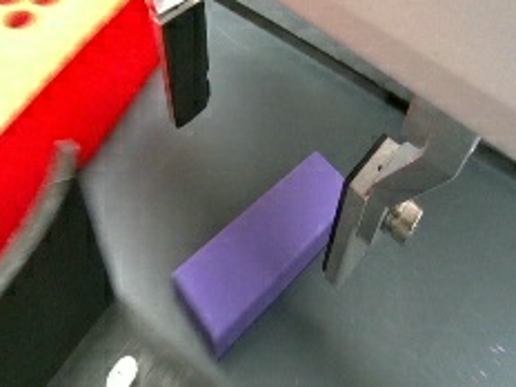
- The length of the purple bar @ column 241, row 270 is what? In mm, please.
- 99 mm
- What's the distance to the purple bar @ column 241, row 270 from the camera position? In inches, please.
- 6.3 in
